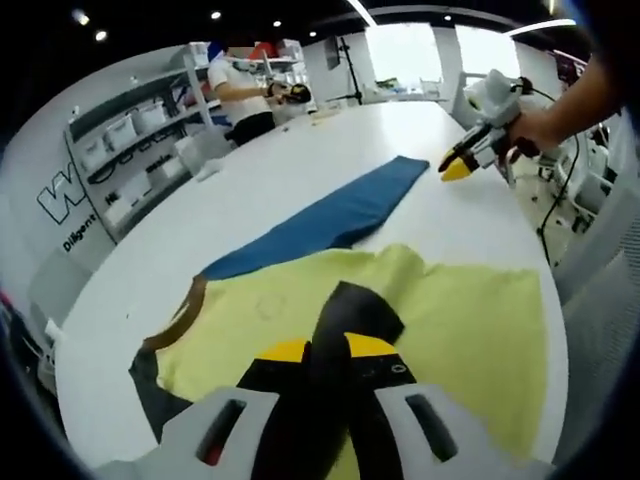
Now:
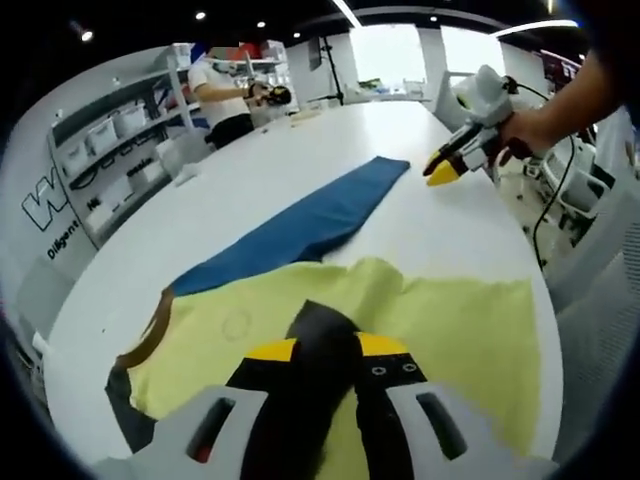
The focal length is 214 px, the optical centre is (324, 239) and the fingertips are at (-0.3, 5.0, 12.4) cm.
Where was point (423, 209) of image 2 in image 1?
[441, 204]
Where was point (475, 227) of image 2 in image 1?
[487, 221]
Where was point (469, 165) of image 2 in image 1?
[480, 162]
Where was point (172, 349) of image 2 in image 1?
[204, 331]
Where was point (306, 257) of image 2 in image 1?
[337, 244]
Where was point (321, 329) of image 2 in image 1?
[353, 307]
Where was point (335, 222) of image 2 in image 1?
[362, 215]
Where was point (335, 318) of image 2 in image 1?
[366, 297]
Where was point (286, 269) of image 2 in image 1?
[319, 255]
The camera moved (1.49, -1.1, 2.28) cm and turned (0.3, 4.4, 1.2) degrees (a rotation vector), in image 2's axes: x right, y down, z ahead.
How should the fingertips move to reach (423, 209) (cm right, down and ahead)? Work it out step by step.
Match in image 1: (441, 204)
Lens distortion: too large to triangulate
Estimated depth ≈ 25.9 cm
Right of the camera ≈ 13.2 cm
Down from the camera ≈ -4.0 cm
Offset = (right, down, depth) − fingertips = (13.2, -4.0, 25.9) − (-0.3, 5.0, 12.4) = (13.5, -9.0, 13.5) cm
Is that point where the fingertips would close? no
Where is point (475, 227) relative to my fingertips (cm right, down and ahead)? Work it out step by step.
Match in image 1: (487, 221)
Lens distortion: too large to triangulate
Estimated depth ≈ 21.2 cm
Right of the camera ≈ 18.5 cm
Down from the camera ≈ -1.5 cm
Offset = (right, down, depth) − fingertips = (18.5, -1.5, 21.2) − (-0.3, 5.0, 12.4) = (18.8, -6.5, 8.8) cm
Is that point where the fingertips would close? no
